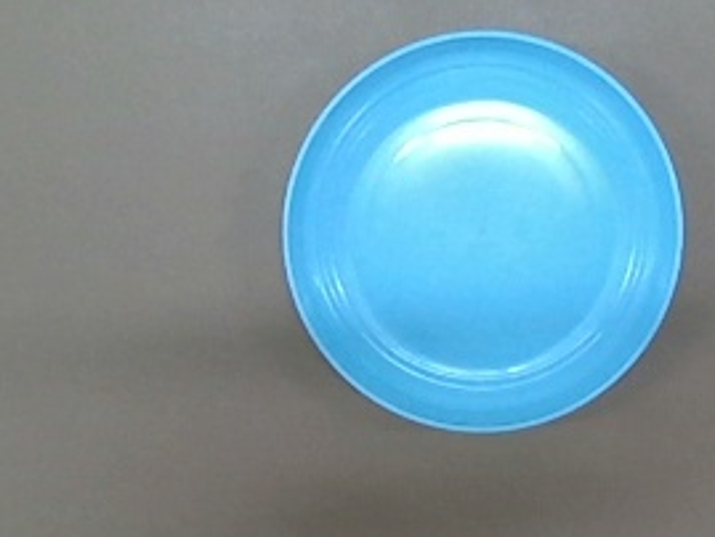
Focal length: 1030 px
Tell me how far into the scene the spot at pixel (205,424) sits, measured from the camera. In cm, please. Around 55.8cm.
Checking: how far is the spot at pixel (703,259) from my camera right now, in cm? 52.8cm from the camera.
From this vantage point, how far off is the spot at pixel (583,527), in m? Its depth is about 0.549m.
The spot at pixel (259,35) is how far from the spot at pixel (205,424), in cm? Best guess: 20.1cm.
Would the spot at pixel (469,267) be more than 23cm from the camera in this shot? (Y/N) Y
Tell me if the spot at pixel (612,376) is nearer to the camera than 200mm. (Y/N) N
